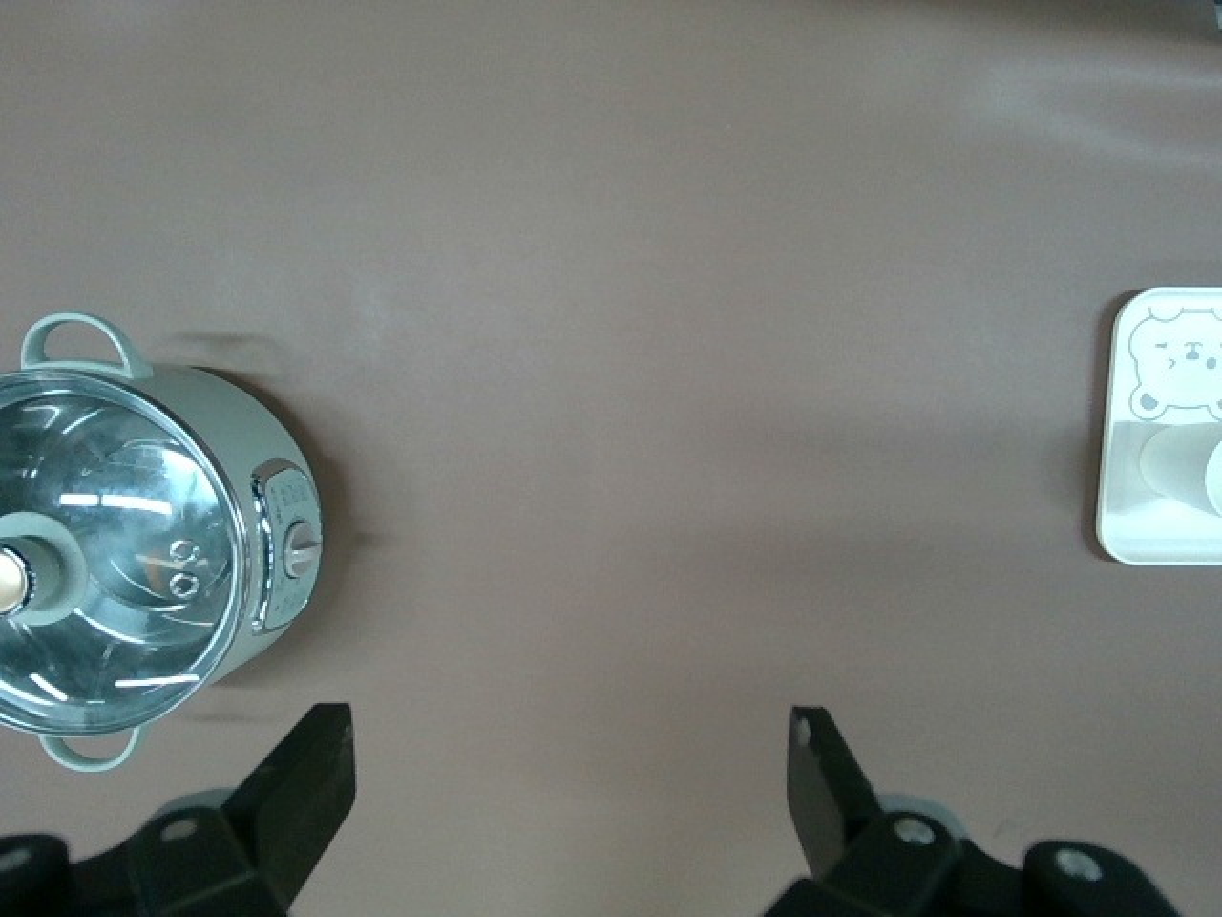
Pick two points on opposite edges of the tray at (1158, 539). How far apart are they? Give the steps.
Real size ~ 22.3 cm
Edges: (1158, 289), (1158, 566)
Apparent size = 566 - 289 = 277 px
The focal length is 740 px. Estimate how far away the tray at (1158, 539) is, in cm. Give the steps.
Distance = focal length * real size / apparent size = 740 * 22.3 / 277 = 59.6 cm
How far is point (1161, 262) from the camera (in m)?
0.580
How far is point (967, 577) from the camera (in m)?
0.610
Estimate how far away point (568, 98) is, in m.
0.568
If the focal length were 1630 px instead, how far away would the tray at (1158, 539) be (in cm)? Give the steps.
Distance = focal length * real size / apparent size = 1630 * 22.3 / 277 = 131.2 cm
